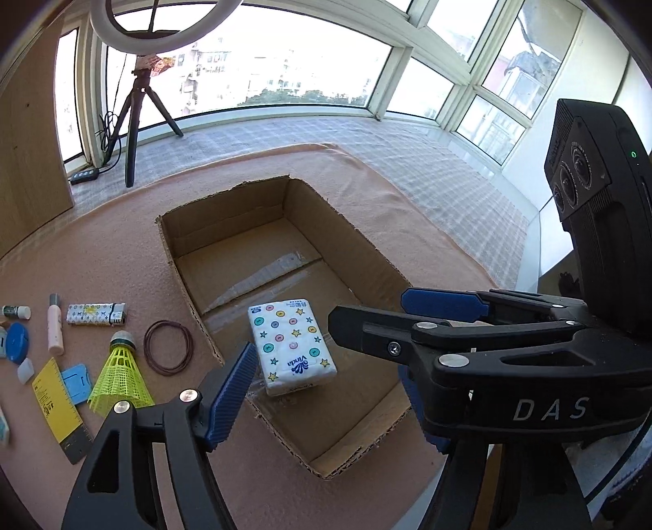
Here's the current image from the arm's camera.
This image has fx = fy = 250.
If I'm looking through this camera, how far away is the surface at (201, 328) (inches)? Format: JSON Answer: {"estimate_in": 5.9}
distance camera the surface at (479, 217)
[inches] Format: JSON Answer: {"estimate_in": 21.6}
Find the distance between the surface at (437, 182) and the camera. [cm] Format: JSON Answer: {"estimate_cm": 58.5}
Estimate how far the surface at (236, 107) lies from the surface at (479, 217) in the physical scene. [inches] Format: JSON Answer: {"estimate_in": 26.7}
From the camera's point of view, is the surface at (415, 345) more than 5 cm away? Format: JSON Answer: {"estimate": true}
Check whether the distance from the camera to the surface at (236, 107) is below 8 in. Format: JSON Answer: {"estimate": false}
